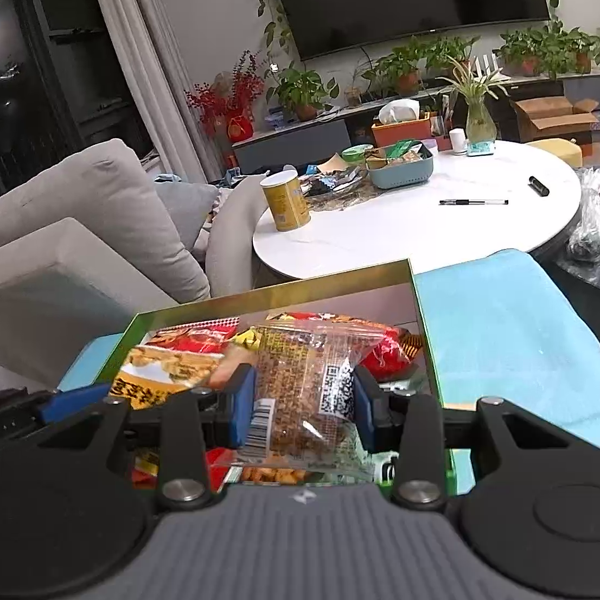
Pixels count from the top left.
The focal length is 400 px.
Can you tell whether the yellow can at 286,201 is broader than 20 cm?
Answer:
No
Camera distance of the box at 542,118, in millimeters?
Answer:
About 1665 mm
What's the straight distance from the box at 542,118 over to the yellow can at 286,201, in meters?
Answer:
About 1.613 m
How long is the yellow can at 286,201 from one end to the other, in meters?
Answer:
About 0.131 m
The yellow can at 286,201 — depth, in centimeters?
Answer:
About 86.1 cm
